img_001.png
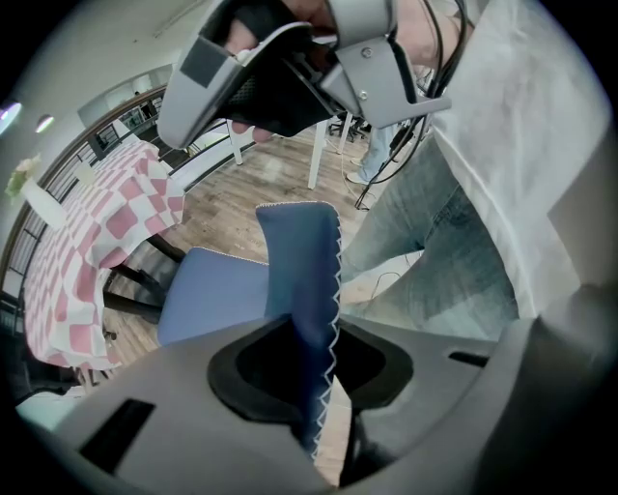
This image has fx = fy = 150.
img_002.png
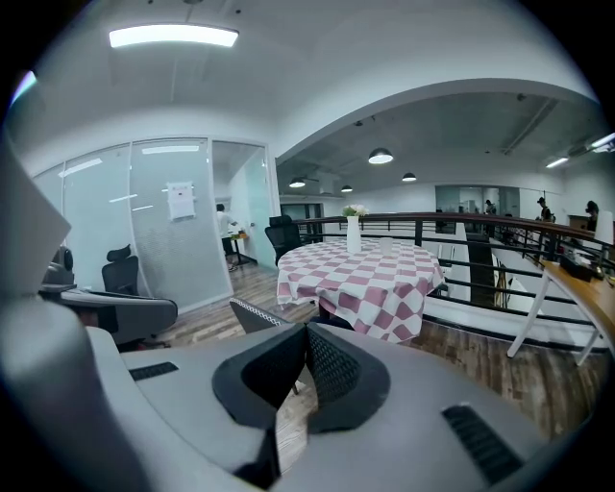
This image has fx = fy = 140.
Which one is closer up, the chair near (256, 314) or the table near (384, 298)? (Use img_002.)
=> chair
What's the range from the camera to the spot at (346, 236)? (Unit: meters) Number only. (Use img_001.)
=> 1.10
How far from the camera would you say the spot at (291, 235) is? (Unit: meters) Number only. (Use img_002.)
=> 2.02
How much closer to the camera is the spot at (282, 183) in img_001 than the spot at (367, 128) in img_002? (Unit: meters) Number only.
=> 1.44
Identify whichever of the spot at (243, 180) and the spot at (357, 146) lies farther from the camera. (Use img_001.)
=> spot at (357, 146)
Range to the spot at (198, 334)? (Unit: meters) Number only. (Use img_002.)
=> 1.20
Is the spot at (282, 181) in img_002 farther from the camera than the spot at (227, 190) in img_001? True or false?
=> True.
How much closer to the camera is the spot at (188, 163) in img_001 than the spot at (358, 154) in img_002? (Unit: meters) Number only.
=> 2.67
